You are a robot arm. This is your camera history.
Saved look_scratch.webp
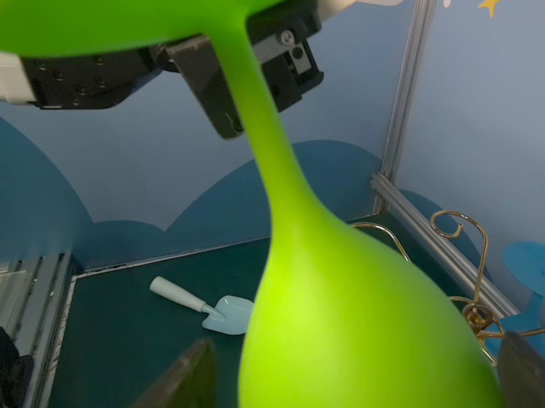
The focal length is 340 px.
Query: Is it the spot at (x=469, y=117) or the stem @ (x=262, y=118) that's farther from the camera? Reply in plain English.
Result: Measured from the camera, the farther of the spot at (x=469, y=117) and the stem @ (x=262, y=118) is the spot at (x=469, y=117).
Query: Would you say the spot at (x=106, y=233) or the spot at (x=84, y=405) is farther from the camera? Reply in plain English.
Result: Of the spot at (x=106, y=233) and the spot at (x=84, y=405), the one with the larger depth is the spot at (x=106, y=233).
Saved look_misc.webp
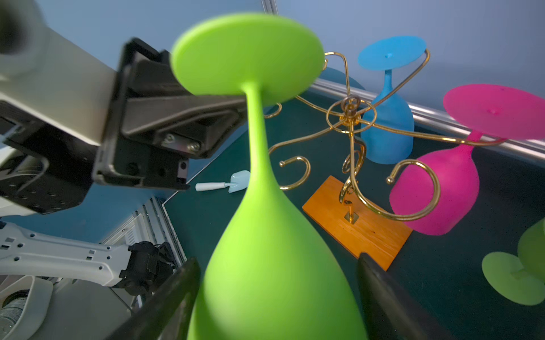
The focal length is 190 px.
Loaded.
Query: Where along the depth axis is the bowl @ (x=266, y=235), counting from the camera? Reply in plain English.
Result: The distance from the camera to the bowl @ (x=266, y=235) comes out to 7.4 centimeters.
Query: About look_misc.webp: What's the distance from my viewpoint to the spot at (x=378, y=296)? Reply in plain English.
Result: The distance from the camera to the spot at (x=378, y=296) comes out to 7.6 centimeters.
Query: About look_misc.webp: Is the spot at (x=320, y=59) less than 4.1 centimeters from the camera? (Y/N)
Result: N.
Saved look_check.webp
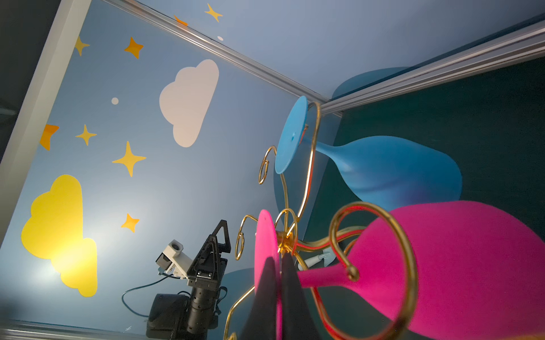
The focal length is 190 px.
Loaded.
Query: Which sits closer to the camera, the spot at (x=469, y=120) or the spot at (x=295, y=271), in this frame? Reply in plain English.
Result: When the spot at (x=469, y=120) and the spot at (x=295, y=271) are compared by distance to the camera, the closer is the spot at (x=295, y=271).
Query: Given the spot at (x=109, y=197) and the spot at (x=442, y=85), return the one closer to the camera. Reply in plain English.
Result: Measured from the camera, the closer of the spot at (x=109, y=197) and the spot at (x=442, y=85) is the spot at (x=442, y=85).
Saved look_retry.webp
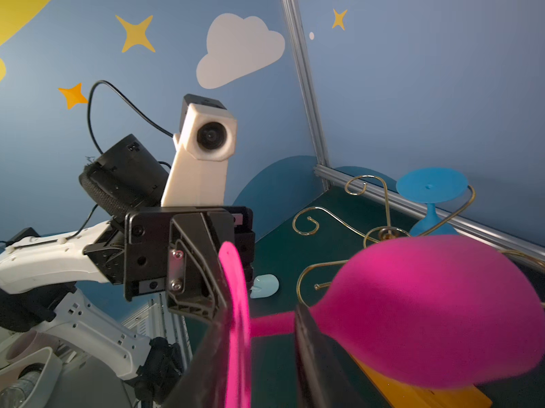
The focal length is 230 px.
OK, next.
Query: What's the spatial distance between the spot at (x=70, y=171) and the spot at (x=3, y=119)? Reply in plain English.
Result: In the real scene, the spot at (x=70, y=171) and the spot at (x=3, y=119) are separated by 16.1 centimeters, point to point.
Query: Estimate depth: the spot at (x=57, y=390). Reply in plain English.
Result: Looking through the camera, the spot at (x=57, y=390) is about 64.7 centimeters away.
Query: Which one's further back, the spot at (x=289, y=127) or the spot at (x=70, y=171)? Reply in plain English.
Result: Given the spot at (x=289, y=127) and the spot at (x=70, y=171), the farther one from the lens is the spot at (x=289, y=127).
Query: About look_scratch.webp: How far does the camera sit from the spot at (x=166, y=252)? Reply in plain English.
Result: The spot at (x=166, y=252) has a depth from the camera of 86.5 centimeters.
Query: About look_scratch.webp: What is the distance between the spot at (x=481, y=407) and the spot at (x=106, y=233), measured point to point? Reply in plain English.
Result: The vector from the spot at (x=481, y=407) to the spot at (x=106, y=233) has a length of 82.0 centimeters.
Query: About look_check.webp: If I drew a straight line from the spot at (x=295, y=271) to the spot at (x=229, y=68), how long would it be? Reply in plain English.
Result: The vector from the spot at (x=295, y=271) to the spot at (x=229, y=68) has a length of 75.7 centimeters.
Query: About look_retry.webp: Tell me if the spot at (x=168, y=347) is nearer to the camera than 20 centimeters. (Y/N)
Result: N.
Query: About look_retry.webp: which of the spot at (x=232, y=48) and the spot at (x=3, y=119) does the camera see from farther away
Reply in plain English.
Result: As for the spot at (x=232, y=48) and the spot at (x=3, y=119), the farther away is the spot at (x=232, y=48).
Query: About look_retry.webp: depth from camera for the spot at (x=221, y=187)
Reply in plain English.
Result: From where the picture was taken, the spot at (x=221, y=187) is about 18.5 centimeters away.
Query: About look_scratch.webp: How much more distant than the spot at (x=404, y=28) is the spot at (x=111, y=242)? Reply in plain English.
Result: Relative to the spot at (x=404, y=28), the spot at (x=111, y=242) is further back by 11.2 centimeters.
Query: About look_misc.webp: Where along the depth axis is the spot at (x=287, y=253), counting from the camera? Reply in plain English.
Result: The camera sees the spot at (x=287, y=253) at a depth of 7.2 centimeters.
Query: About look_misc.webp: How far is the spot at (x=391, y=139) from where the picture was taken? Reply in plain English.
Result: Relative to the camera, the spot at (x=391, y=139) sits at a depth of 30.9 centimeters.
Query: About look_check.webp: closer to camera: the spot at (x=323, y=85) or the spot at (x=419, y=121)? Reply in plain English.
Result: Comparing how far the spot at (x=323, y=85) and the spot at (x=419, y=121) are from the camera, the nearer is the spot at (x=419, y=121).
